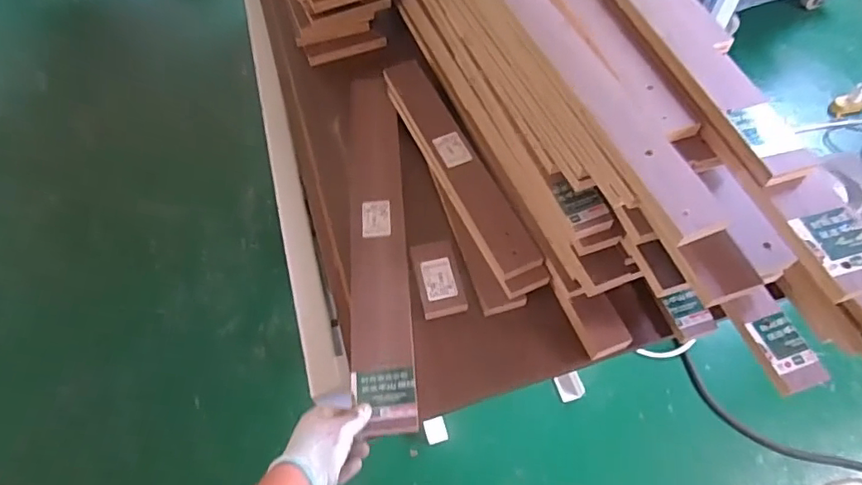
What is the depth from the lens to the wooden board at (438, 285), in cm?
74.0
